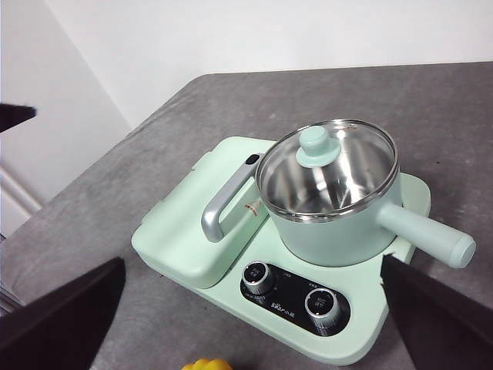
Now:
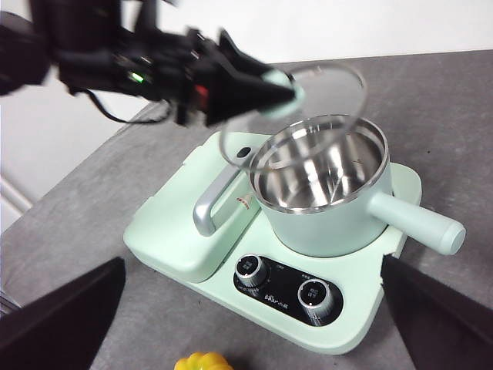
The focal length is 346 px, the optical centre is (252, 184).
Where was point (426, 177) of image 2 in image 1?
[435, 188]
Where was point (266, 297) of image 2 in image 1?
[273, 305]
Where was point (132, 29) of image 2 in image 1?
moved
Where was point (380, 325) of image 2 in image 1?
[387, 337]
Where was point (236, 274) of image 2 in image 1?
[242, 280]
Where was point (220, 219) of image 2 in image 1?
[228, 225]
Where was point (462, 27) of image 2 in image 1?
[473, 38]
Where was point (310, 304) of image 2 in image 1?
[317, 313]
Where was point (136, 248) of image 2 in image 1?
[144, 252]
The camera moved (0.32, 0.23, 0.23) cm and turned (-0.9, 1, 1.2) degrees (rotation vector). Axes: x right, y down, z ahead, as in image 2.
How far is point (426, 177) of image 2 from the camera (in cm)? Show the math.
Same point in image 1: (435, 188)
Lens distortion: small
With the camera's turn undone = (435, 188) rotated by (0.9, -1, -1.2) degrees = (427, 179)
Disparity in y = 179 - 177 = 2 px, too small to triangulate
Depth ≈ 48.8 cm
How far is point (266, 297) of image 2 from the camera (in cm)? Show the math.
Same point in image 1: (273, 305)
Lens distortion: small
With the camera's turn undone = (273, 305) rotated by (0.9, -1, -1.2) degrees = (269, 298)
Disparity in x = 269 - 266 = 3 px, too small to triangulate
Depth ≈ 38.4 cm
